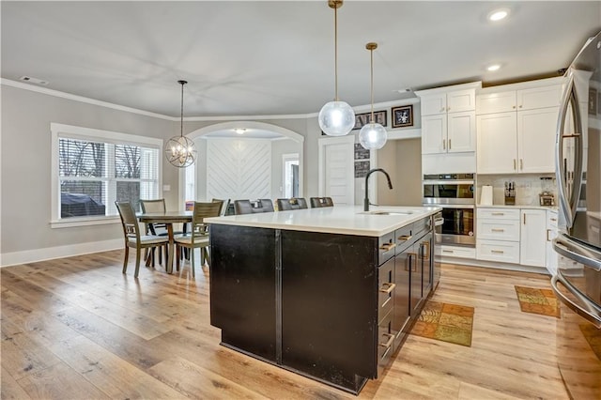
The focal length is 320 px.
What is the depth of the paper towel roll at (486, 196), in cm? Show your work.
Opposite edges: (487, 185), (486, 205)
Real size ≈ 28.5 cm
Size in the image = √((487 - 486)² + (205 - 185)²) = 20 px
Depth = focal length · real size / size in the image = 320 · 28.5 / 20 = 456.0 cm
